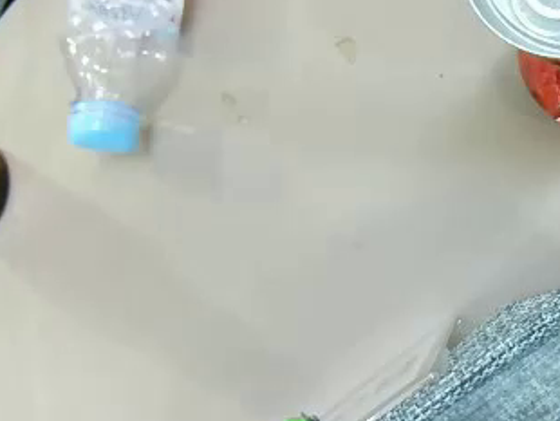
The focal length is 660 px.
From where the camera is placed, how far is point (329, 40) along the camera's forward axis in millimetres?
278

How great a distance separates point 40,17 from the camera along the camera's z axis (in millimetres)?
363

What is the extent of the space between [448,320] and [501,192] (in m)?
0.053

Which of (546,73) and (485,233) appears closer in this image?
(546,73)

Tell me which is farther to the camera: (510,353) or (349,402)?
(349,402)

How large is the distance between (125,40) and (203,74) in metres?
0.041

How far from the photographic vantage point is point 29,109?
35.4 centimetres

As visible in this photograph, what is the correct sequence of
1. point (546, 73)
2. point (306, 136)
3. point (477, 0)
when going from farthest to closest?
point (306, 136), point (546, 73), point (477, 0)

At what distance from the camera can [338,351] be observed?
25.8cm

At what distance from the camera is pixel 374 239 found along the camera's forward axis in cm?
25.7

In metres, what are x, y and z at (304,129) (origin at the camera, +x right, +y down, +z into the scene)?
(0.010, -0.035, 0.277)

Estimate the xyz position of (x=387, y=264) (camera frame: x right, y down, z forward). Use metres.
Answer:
(0.042, 0.021, 0.254)

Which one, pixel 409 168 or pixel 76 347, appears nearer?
pixel 409 168

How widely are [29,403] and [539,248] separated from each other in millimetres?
269

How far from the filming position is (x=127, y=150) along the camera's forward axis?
0.295m

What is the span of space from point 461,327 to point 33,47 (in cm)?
28.4

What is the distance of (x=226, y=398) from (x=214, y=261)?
60 mm

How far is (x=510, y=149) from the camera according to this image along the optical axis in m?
0.239

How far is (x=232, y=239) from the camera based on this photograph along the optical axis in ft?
0.936

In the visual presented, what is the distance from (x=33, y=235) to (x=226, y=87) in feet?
0.444

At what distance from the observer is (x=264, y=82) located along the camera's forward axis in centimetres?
28.9

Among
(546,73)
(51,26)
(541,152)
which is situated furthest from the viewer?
(51,26)

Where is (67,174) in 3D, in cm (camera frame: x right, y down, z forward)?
(-11.2, -1.9, 33.3)
